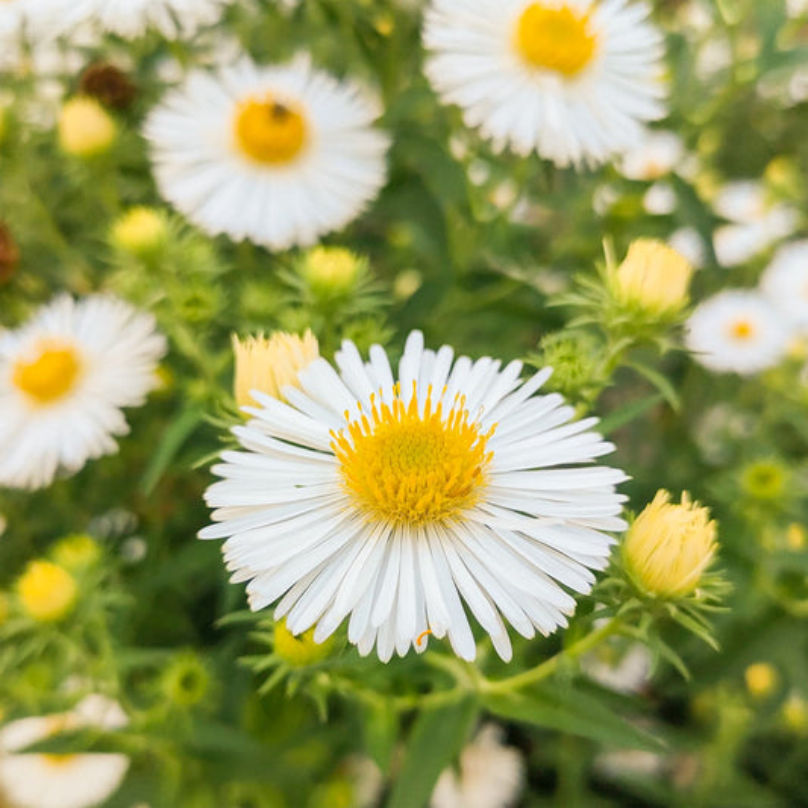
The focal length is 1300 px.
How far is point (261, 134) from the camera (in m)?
0.17
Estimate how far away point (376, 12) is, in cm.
17.0
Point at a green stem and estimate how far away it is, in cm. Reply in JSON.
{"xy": [555, 660], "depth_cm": 12.2}
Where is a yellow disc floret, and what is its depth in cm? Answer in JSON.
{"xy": [413, 460], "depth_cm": 11.4}
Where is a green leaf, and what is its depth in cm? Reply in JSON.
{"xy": [572, 717], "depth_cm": 12.3}
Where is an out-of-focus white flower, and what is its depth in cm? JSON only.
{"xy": [267, 150], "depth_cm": 17.1}
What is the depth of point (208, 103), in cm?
17.1
